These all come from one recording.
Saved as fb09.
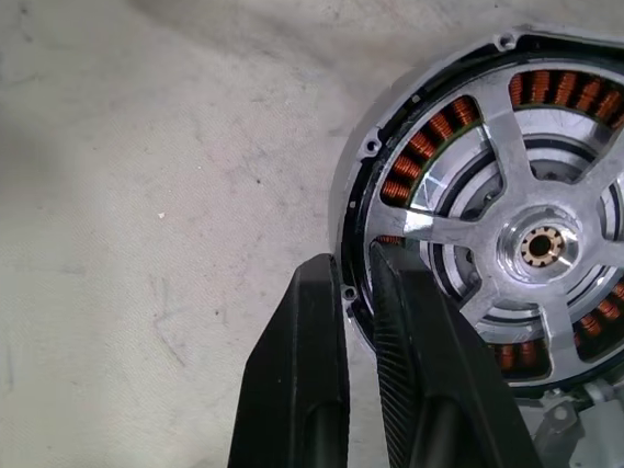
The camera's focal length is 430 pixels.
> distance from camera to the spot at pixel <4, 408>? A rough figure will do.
16 cm, roughly.
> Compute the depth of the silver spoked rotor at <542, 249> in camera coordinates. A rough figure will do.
Approximately 11 cm.
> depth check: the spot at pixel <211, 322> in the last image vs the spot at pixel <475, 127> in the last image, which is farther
I'd go with the spot at pixel <211, 322> in the last image.
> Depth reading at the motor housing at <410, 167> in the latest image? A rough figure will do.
Close to 11 cm.
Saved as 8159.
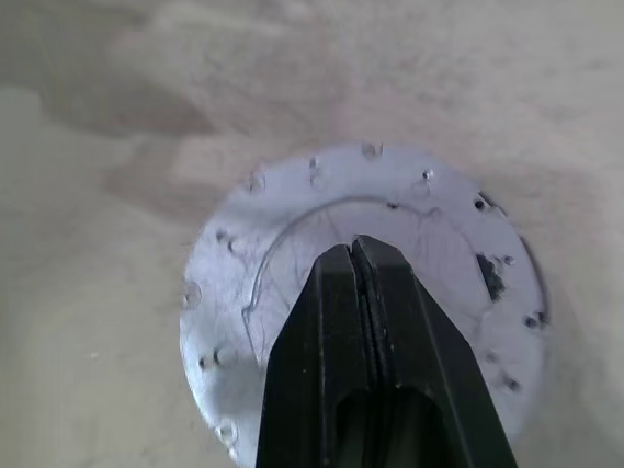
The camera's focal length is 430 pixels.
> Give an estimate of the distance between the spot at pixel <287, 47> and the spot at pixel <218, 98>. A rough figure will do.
Around 4 cm, point to point.
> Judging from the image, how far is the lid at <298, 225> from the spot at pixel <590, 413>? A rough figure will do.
About 11 cm apart.
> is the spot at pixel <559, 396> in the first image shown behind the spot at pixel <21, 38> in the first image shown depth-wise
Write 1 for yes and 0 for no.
0
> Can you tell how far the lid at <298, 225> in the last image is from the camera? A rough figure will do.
I'd estimate 12 cm.
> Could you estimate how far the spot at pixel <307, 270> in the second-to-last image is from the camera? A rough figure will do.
9 cm, roughly.
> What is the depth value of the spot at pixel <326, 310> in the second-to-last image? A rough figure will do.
I'd say 7 cm.
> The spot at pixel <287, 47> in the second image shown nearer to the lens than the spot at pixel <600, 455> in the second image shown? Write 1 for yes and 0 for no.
0
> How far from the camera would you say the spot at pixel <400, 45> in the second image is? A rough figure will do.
The spot at pixel <400, 45> in the second image sits about 20 cm away.
